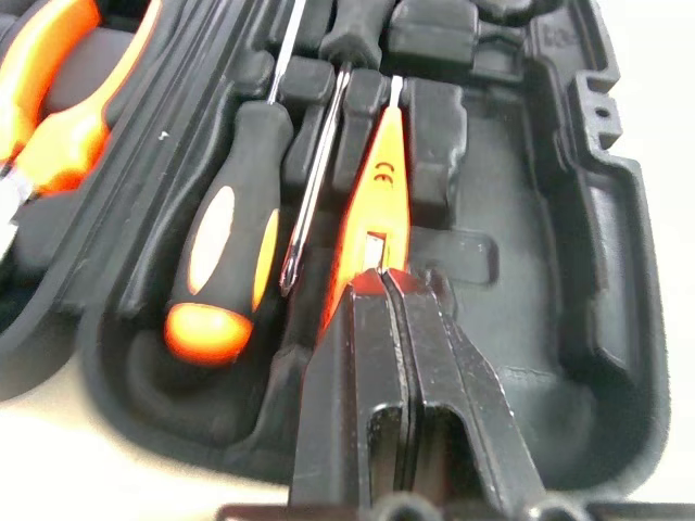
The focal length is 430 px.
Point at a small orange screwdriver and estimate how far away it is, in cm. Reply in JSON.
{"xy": [375, 228], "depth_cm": 11.5}
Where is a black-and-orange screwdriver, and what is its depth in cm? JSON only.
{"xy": [223, 276], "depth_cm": 10.8}
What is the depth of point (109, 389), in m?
0.093
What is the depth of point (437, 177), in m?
0.133
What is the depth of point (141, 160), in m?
0.123
